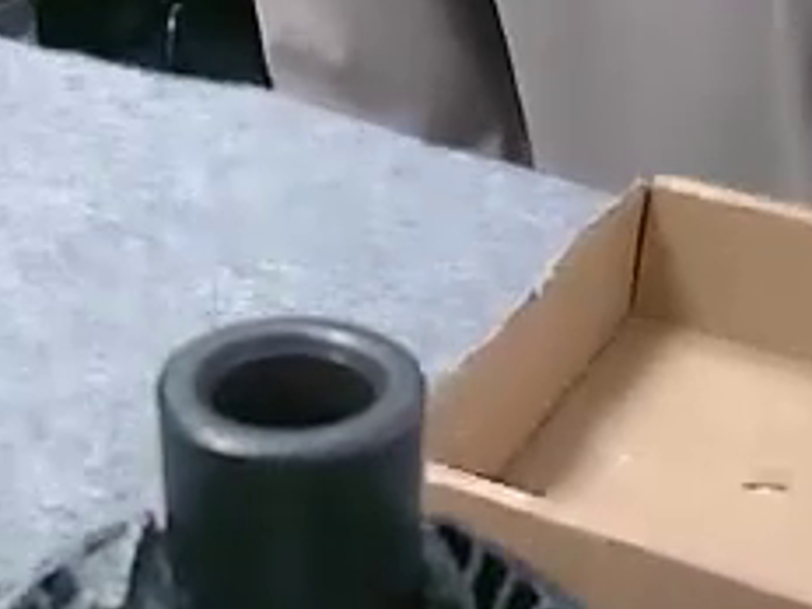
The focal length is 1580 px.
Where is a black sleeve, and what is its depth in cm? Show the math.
Position in the image: (299, 561)
Opposite edges: (128, 601), (426, 560)
Size in pixels = sqrt((426 - 128)^2 + (601 - 560)^2) = 301 px
True size: about 2.3 cm
Distance = focal length * true size / size in pixels = 1580 * 2.3 / 301 = 12.1 cm
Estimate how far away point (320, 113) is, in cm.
54.8
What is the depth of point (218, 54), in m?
1.93
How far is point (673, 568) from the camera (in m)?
0.29
